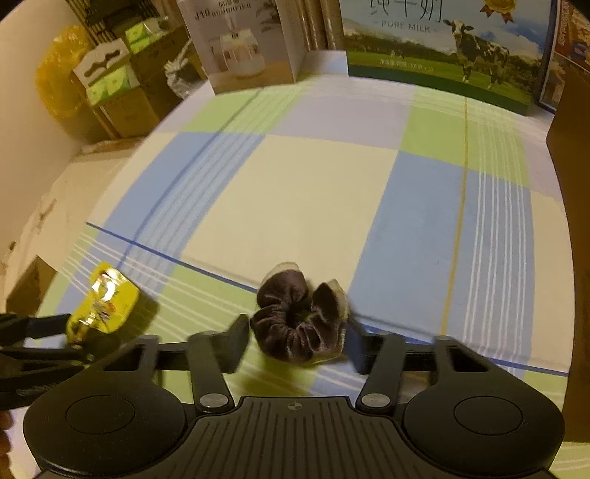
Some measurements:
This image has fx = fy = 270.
the spot at <226, 313> distance to camera:
195 millimeters.
the dark scrunchie at <297, 321> distance from lens:
142 millimeters.
closer: the counter at <295, 192> or the spot at <79, 171>:
The counter at <295, 192>.
depth reading for the spot at <129, 186>:
302 millimeters.
the spot at <177, 238> camera depth:
240 millimeters.
